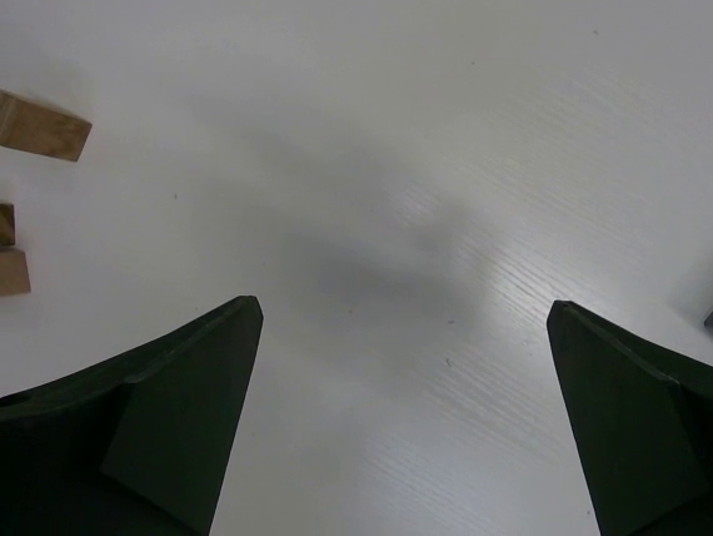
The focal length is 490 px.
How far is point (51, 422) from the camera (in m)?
0.063
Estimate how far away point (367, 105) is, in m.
0.332
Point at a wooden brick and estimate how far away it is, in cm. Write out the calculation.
Position in the image: (31, 128)
Edges: (30, 151), (46, 108)
Apparent size = sqrt((46 - 30)**2 + (151 - 108)**2) = 46 px
Real size ~ 2.9 cm
Distance = focal length * real size / apparent size = 490 * 2.9 / 46 = 30.9 cm
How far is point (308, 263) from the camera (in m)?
0.336
